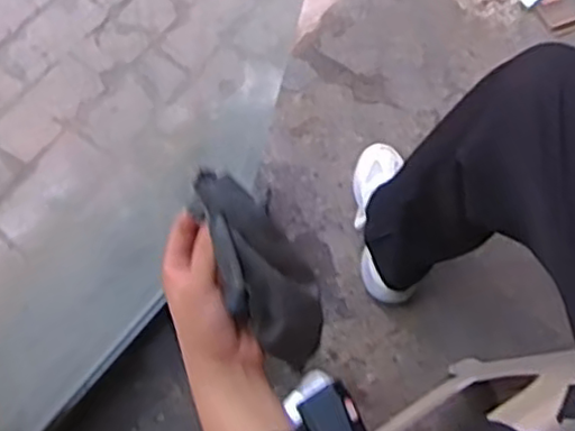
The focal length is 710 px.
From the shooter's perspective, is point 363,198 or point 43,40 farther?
point 43,40

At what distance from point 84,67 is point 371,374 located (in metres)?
0.817

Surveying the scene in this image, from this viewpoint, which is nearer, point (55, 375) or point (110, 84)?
point (55, 375)

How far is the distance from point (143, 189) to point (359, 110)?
409 millimetres

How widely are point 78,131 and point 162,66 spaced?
22.7 cm

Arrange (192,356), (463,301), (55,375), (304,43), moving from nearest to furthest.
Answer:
(192,356) → (55,375) → (463,301) → (304,43)

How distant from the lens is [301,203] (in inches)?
47.08

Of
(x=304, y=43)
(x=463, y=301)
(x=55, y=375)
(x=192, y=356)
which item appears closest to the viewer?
(x=192, y=356)

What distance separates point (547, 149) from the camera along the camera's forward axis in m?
0.693

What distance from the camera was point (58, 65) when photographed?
4.627 ft

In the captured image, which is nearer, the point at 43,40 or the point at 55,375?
the point at 55,375

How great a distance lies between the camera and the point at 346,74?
131.8 centimetres

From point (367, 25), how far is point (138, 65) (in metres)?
0.466

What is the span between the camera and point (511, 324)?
1.157 meters

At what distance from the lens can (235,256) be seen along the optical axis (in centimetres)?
51.1

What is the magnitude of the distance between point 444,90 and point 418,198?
443mm

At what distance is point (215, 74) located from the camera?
144.7cm

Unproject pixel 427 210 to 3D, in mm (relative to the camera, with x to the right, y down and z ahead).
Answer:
(173, -8, 928)

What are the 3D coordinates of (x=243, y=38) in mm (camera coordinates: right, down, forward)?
(-96, -389, 1545)

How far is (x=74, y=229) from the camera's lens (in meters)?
1.207

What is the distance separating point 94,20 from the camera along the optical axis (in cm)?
145.9

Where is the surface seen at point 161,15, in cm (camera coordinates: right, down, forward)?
(-26.9, -42.9, 148.1)
